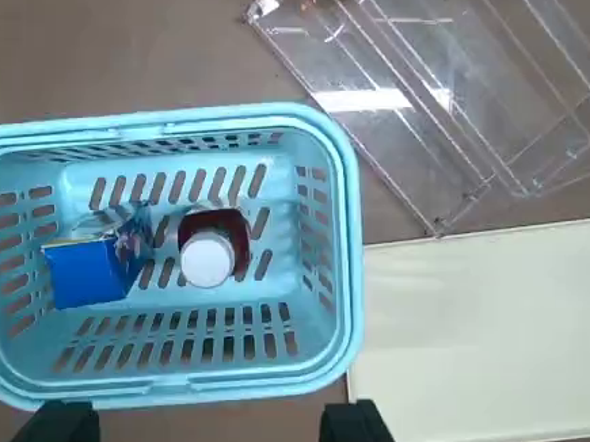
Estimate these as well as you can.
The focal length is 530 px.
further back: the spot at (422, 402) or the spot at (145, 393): the spot at (422, 402)
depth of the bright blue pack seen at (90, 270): 38.2 cm
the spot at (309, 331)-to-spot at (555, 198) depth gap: 12.8 cm
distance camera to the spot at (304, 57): 56.2 cm
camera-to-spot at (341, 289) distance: 42.1 cm
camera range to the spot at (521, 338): 62.8 cm
